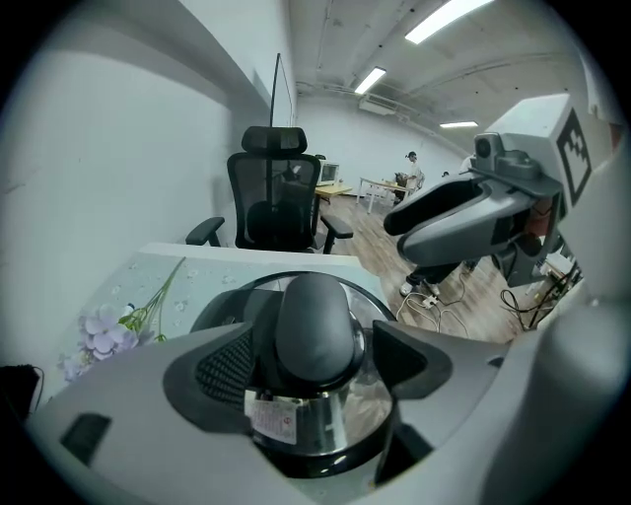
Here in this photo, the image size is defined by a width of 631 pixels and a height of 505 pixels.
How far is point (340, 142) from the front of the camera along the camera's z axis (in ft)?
12.876

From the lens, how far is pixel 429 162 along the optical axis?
4.115 m

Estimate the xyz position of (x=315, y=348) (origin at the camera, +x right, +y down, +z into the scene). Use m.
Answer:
(0.000, 0.059, 0.079)

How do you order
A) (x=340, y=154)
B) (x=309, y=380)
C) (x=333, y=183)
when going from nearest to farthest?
1. (x=309, y=380)
2. (x=333, y=183)
3. (x=340, y=154)

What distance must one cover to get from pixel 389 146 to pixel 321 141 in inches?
88.05

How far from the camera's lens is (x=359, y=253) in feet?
6.134

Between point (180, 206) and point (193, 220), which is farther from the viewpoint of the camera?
point (193, 220)

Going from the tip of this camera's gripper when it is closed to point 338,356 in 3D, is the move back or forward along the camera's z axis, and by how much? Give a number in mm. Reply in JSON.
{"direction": "back", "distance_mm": 33}

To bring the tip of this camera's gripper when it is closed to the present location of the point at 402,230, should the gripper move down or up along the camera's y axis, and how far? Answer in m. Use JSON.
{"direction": "up", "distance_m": 0.074}

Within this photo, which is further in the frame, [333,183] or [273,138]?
[333,183]

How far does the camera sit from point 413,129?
3.688 meters

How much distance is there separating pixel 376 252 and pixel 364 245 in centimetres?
20.6

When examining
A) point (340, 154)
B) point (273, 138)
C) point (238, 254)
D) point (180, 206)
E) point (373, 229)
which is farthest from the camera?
point (340, 154)

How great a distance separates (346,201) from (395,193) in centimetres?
159.8

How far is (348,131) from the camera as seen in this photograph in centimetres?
379.7

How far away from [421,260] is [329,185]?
171.2 centimetres

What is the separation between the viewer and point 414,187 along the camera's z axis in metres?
3.305

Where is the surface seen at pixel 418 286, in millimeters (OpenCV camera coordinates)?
(1119, 387, 1388)

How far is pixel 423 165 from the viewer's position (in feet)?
13.679

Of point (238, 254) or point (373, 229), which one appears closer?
point (238, 254)

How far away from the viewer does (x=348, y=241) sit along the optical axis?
2145 millimetres

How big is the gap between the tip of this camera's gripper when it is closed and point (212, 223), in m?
0.623

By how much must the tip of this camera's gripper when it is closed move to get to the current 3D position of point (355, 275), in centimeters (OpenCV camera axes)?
(7.7, -0.1, 19.0)

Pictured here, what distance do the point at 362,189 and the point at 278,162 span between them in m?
4.359

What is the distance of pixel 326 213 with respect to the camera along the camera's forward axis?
10.209ft

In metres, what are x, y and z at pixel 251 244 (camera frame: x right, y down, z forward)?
(-0.382, -0.040, 0.874)

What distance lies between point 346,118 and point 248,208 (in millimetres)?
4928
